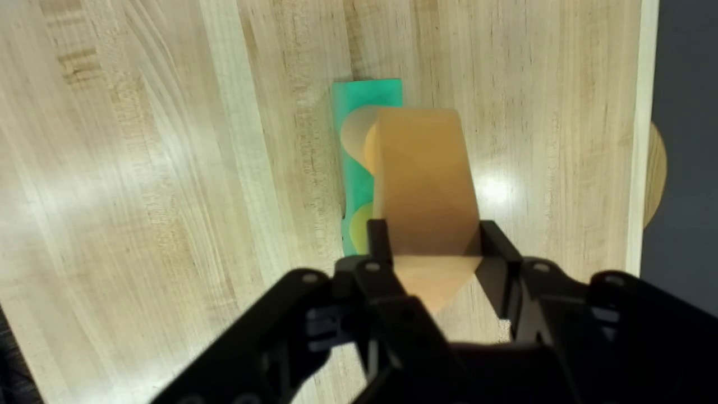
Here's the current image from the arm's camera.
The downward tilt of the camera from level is 70 deg.
